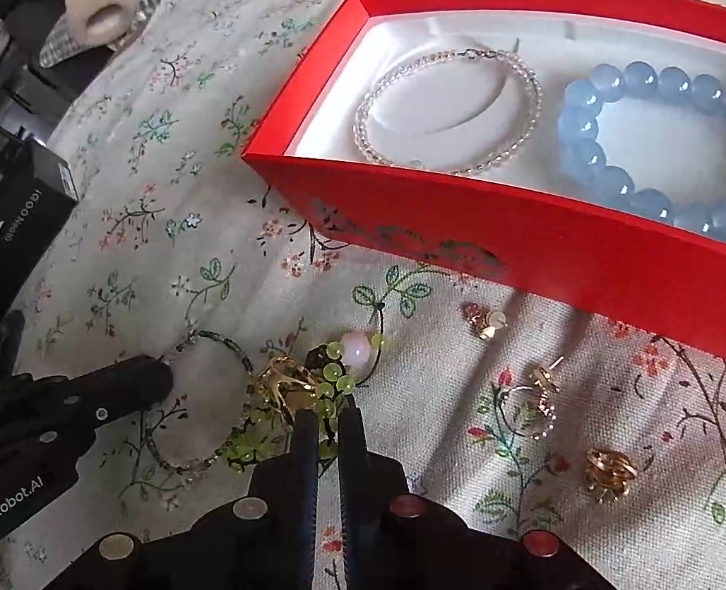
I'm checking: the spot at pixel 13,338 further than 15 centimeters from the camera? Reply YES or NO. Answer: YES
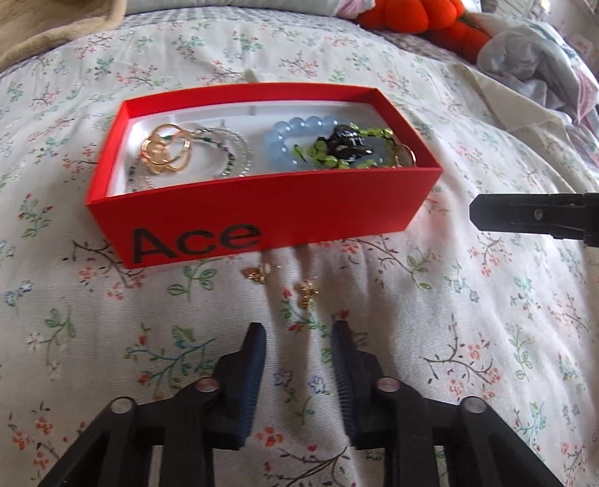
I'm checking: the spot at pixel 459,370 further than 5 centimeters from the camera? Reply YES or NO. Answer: YES
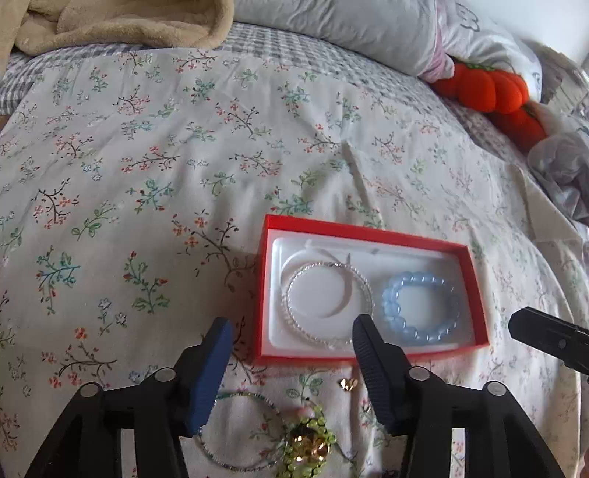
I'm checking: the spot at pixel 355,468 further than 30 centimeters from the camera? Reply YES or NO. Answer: NO
